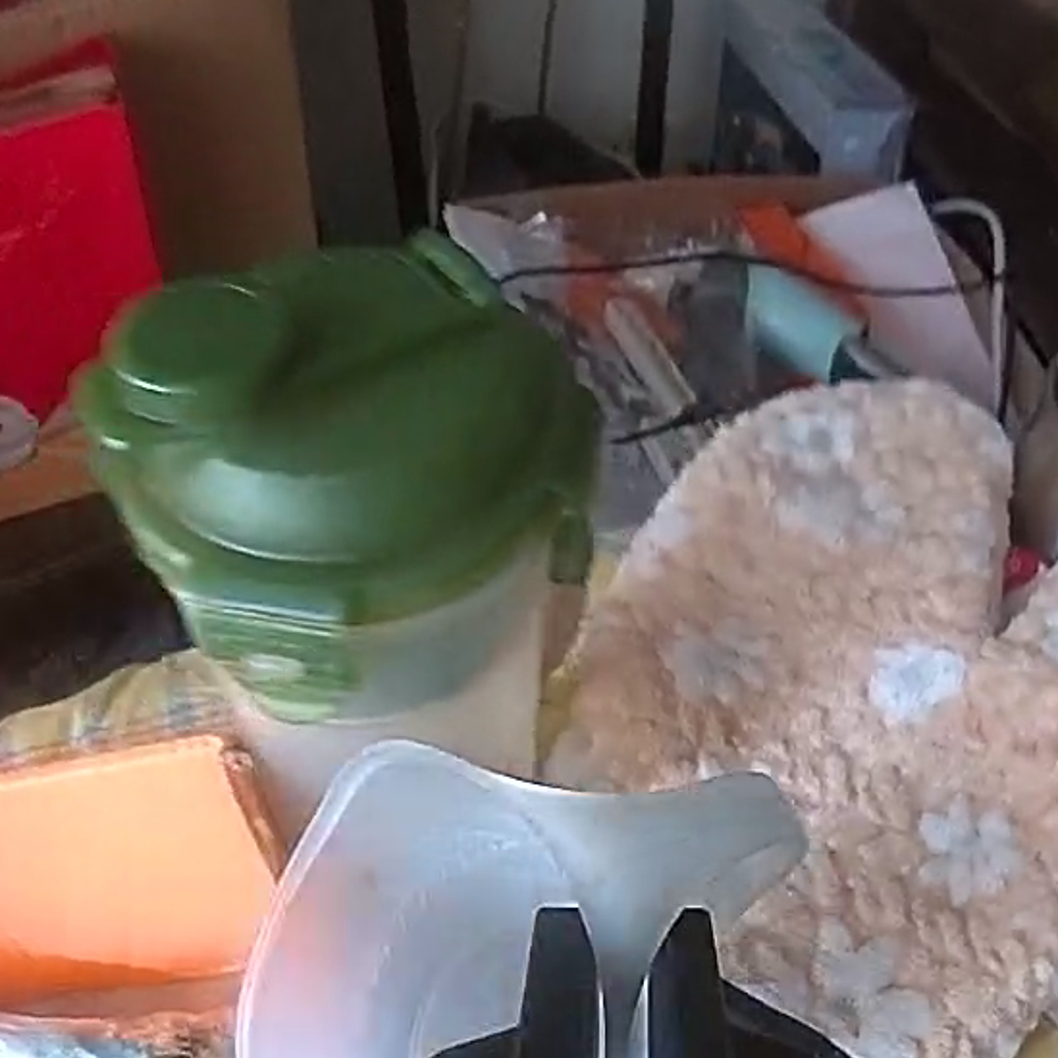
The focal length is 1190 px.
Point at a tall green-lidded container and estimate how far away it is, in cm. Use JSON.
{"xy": [351, 461], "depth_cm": 16.1}
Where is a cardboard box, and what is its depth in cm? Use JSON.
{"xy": [201, 18], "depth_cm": 52.0}
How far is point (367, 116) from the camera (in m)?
0.86
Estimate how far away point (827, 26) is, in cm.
91.7
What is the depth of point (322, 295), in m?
0.17
